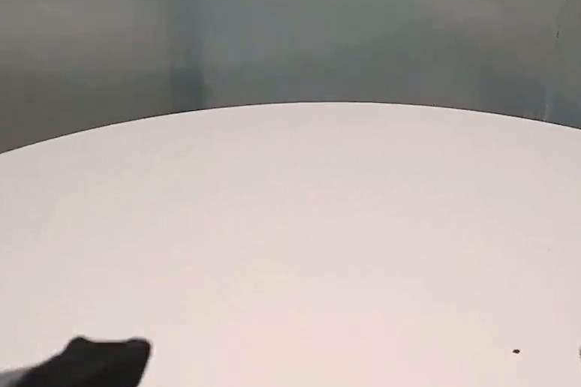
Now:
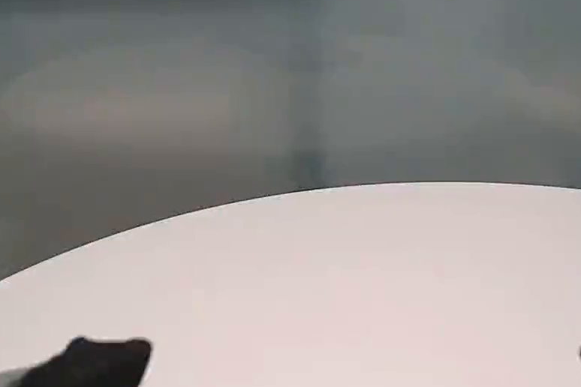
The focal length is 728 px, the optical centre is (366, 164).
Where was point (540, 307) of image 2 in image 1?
[407, 239]
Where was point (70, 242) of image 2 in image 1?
out of view
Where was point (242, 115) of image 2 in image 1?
[116, 28]
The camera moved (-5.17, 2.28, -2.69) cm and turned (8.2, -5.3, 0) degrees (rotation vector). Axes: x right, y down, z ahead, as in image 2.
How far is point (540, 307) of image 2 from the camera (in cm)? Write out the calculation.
In image 1: (407, 239)
Lens distortion: small
Without the rotation = (407, 239) rotated by (-8.2, 5.3, 0) degrees = (477, 348)
Shift in x = 477 - 540 = -63 px
Pixels from centre = 477 - 366 = 111 px
Depth = (focal length * move right - pixels from centre * move ahead) / shift = (728 * (-5.17) - 111 * (-2.69)) / (-63) = (-3763.76 - (-298.59)) / (-63) = -3465.17 / (-63) = 55.0 cm
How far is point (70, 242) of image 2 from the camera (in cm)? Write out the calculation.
In image 1: out of view, so can't triangulate
Depth by eye: about 81.4 cm
